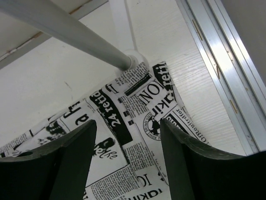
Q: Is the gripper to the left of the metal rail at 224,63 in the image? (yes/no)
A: Yes.
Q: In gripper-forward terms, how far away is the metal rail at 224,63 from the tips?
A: 136 mm.
